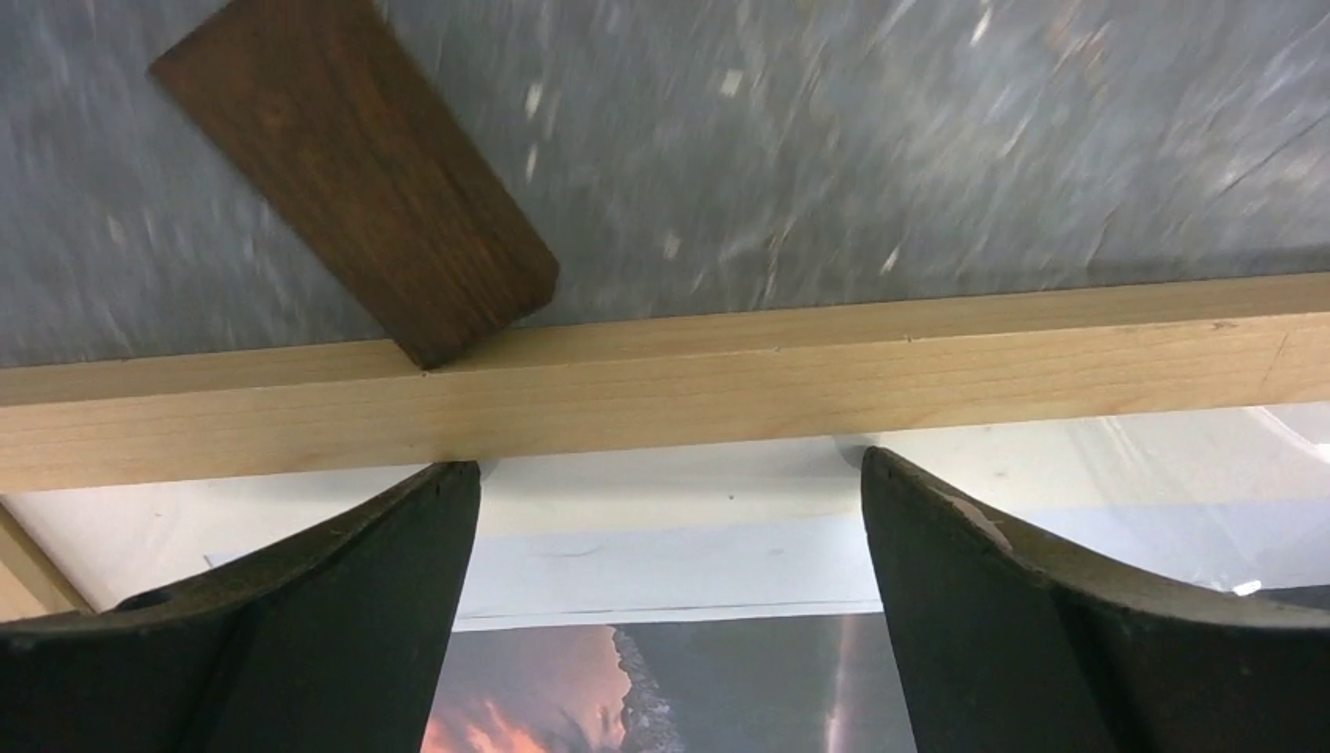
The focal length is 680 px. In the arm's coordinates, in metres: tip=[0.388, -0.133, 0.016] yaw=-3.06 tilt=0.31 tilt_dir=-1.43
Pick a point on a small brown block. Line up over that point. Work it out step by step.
Small brown block: pixel (292, 77)
Spot straight below the gripper: (666, 463)
Gap right in the picture ≈ -0.053 m
Gap up in the picture ≈ 0.081 m
Picture right, in the arm's axes = (cos(yaw), sin(yaw)) = (cos(-3.06), sin(-3.06)) = (-0.997, -0.082)
Picture up, in the arm's axes = (-sin(yaw), cos(yaw)) = (0.082, -0.997)
Move = gap right * picture right + gap up * picture up = -0.053 * (-0.997, -0.082) + 0.081 * (0.082, -0.997) = (0.059, -0.076) m
Goal = tip + move = (0.388, -0.133) + (0.059, -0.076) = (0.447, -0.209) m
Distance to move = sqrt(0.059^2 + (-0.076)^2) = 0.096 m
Lined up before moving (within 0.02 m)? 0.096 >= 0.02, so no
